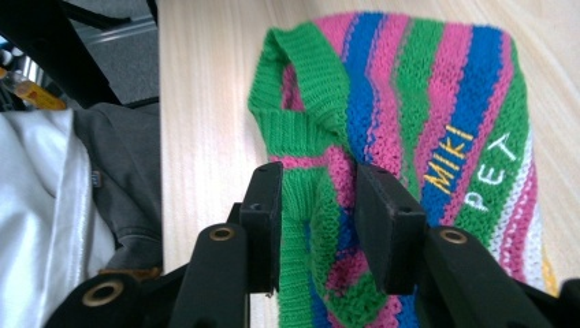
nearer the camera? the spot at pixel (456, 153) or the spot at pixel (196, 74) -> The spot at pixel (456, 153).
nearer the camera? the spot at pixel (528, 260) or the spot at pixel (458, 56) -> The spot at pixel (528, 260).
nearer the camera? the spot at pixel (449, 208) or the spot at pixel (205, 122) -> The spot at pixel (449, 208).
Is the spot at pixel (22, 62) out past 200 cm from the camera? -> No.
